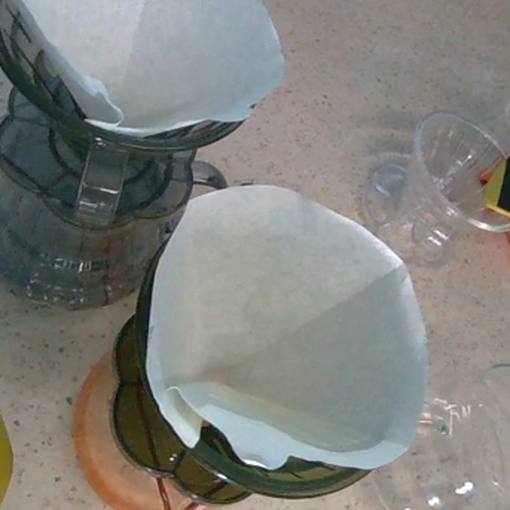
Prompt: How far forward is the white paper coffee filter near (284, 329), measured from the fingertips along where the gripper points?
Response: Something like 0.130 m.

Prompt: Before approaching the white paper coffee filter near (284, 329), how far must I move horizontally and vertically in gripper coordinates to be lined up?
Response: You'd move 0.003 m to the left and 0.074 m down.

